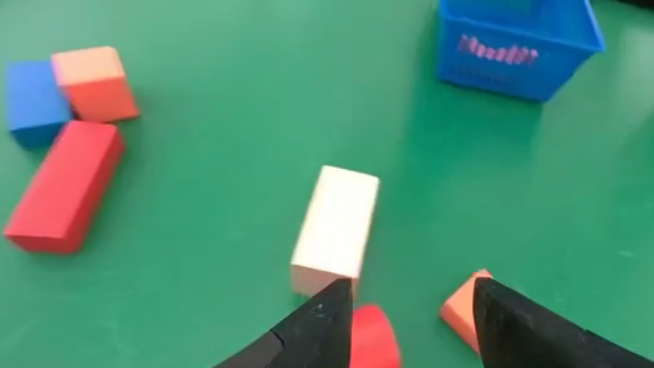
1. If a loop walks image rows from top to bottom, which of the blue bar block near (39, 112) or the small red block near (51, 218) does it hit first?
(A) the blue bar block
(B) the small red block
(A) the blue bar block
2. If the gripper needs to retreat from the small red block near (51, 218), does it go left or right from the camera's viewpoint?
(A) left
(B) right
(B) right
